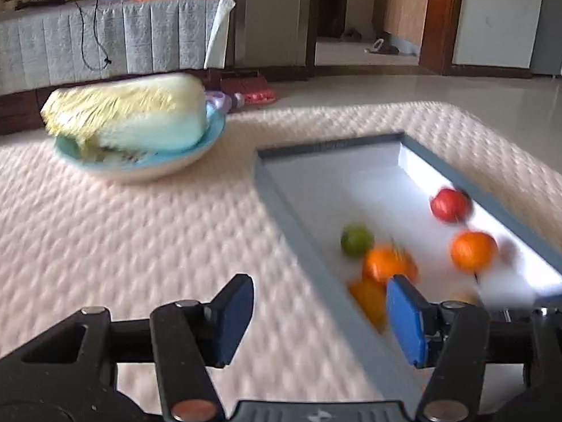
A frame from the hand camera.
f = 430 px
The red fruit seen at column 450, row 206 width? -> Somewhere near 3.4 cm.
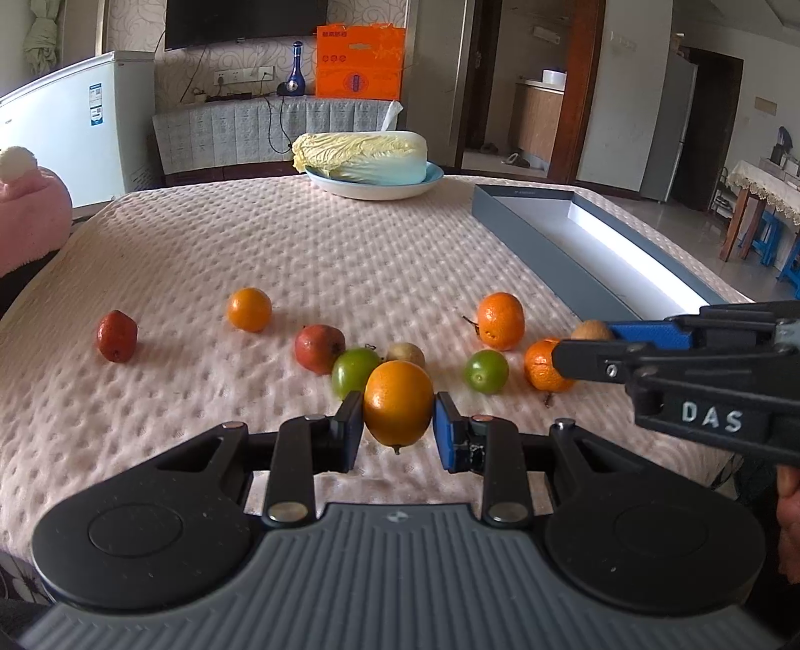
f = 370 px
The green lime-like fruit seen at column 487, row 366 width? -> Somewhere near 2.6 cm.
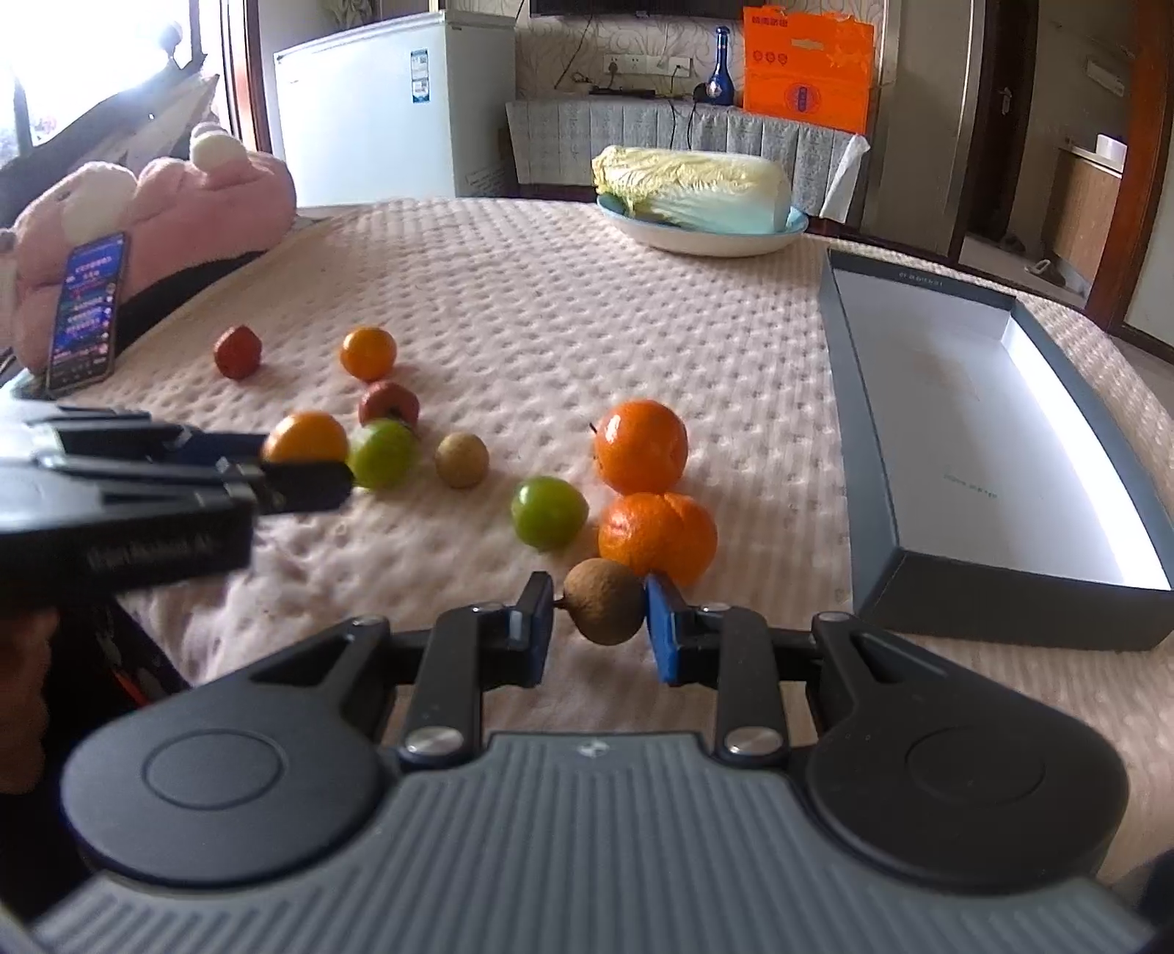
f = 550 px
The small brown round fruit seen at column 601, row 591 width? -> Somewhere near 2.3 cm.
